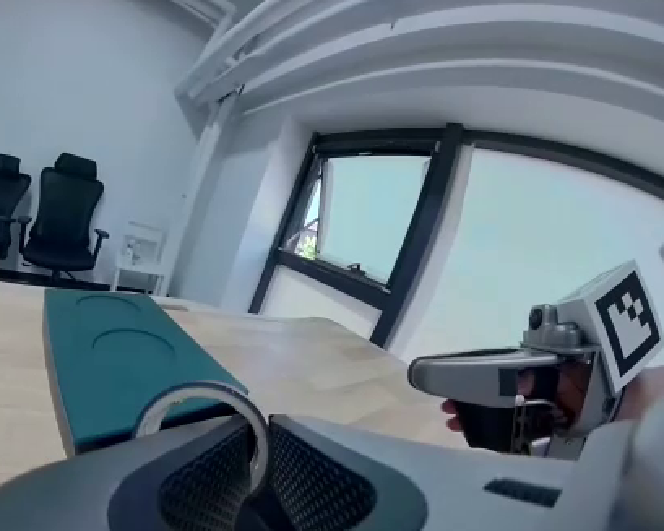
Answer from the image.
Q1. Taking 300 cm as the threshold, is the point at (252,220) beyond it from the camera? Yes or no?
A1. no

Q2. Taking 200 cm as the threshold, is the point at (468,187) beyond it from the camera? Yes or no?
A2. no

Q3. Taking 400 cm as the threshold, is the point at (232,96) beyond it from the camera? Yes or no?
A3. no

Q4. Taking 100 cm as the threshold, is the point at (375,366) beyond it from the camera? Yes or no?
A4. no

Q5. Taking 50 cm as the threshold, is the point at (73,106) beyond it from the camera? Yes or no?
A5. yes

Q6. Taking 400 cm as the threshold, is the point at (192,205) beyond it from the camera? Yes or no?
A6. no

